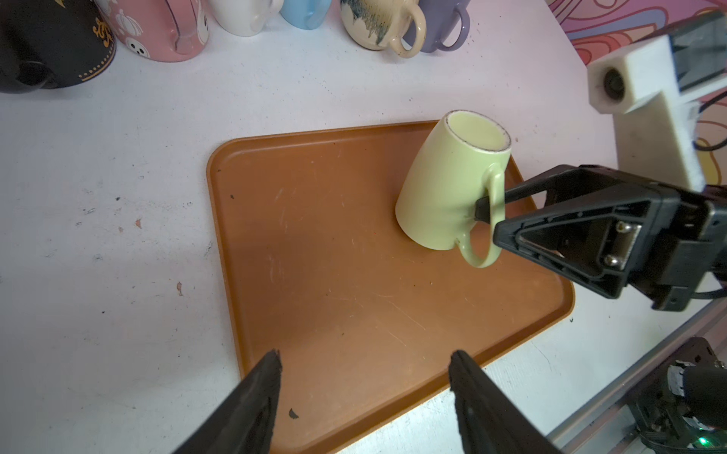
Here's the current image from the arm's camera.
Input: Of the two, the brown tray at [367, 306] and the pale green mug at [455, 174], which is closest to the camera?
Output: the pale green mug
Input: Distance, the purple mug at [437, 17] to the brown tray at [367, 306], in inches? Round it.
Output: 14 in
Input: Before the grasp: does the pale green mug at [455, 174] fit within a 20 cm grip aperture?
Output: yes
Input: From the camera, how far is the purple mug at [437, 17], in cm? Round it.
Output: 35 cm
